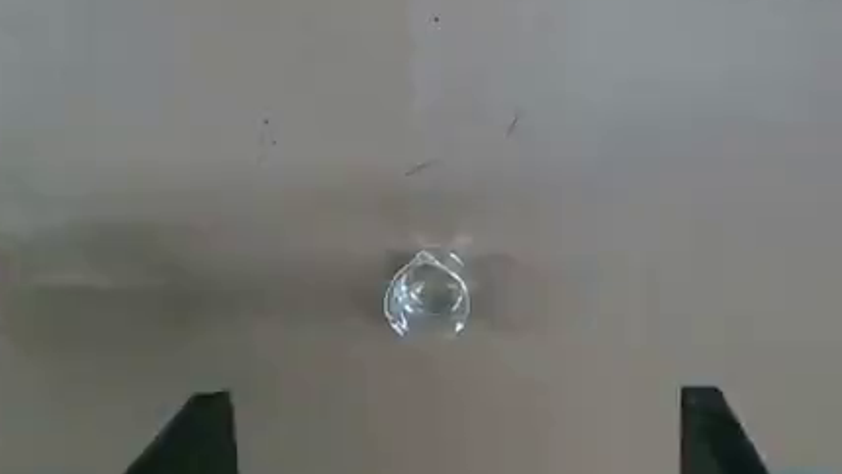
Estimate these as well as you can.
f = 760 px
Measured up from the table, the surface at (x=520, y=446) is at 0 inches.
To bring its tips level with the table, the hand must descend 17 inches.
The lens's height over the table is 23 inches.
